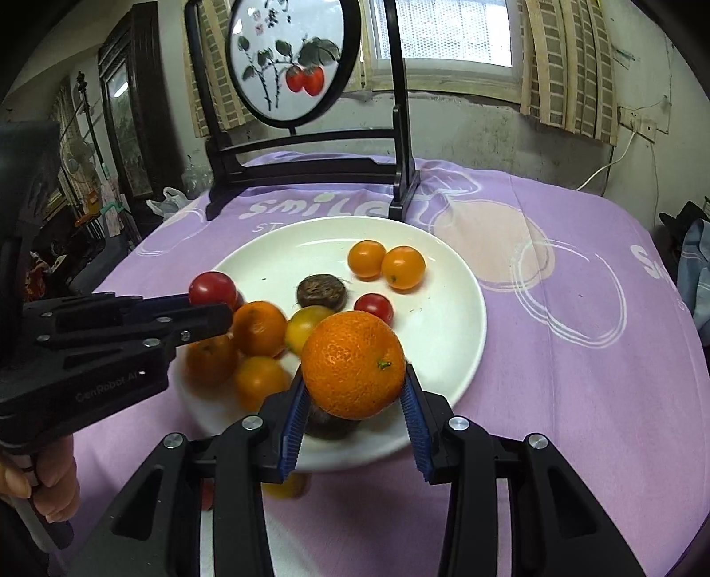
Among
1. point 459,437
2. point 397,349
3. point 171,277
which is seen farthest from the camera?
point 171,277

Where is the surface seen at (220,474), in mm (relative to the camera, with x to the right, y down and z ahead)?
(-34, 44, 53)

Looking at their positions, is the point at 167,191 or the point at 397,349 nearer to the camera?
the point at 397,349

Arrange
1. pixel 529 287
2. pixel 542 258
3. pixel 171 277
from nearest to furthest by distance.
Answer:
pixel 529 287 < pixel 542 258 < pixel 171 277

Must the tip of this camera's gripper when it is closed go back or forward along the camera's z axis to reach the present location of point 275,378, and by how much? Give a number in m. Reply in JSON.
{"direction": "forward", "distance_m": 0.031}

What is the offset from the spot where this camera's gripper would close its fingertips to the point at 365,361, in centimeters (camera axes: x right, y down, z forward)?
(0.2, -1.5, -3.0)

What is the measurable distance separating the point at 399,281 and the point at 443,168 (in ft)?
1.03

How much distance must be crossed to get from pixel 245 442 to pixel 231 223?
393 millimetres

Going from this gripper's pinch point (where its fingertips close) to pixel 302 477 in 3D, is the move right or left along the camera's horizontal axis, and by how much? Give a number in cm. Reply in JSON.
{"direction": "left", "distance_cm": 3.5}

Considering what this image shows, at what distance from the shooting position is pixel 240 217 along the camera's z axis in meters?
0.40

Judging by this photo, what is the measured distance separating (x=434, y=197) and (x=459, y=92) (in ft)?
2.15

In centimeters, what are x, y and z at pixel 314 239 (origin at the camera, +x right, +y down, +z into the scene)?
(-4.7, -7.0, 29.5)

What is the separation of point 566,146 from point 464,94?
0.40 meters

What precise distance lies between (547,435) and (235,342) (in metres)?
0.23

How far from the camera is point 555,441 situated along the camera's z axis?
0.434 feet

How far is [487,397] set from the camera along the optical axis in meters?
0.17

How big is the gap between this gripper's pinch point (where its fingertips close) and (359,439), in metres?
0.05

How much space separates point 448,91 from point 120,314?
39.28 inches

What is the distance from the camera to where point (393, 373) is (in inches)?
4.09

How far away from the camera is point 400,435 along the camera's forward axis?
0.13 m

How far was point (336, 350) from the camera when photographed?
0.10m

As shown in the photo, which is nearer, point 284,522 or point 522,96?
point 284,522

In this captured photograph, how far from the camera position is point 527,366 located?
176 mm

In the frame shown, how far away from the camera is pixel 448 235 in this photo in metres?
0.30

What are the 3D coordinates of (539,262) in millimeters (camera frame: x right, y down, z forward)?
(193, -43, 240)

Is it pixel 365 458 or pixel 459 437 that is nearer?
pixel 459 437

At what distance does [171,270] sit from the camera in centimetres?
32.6
